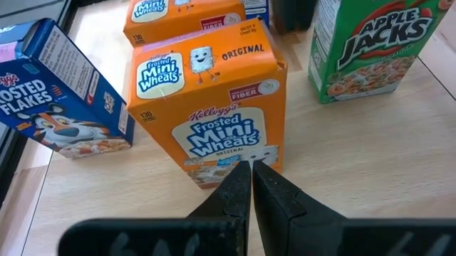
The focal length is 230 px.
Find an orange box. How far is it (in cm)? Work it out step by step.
Pixel: (206, 102)
Endpoints: (139, 123), (285, 91)
Size in the image = sqrt((285 - 139)**2 + (123 - 91)**2) = 149 px
True size ~ 7.0 cm
Depth = focal length * true size / size in the image = 230 * 7.0 / 149 = 10.8 cm
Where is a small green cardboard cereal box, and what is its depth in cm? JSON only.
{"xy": [372, 33], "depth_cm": 16.0}
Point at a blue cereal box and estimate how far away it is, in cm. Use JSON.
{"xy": [62, 105], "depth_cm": 17.4}
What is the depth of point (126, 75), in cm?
36.4
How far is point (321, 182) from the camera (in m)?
0.19
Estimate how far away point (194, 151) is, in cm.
13.8
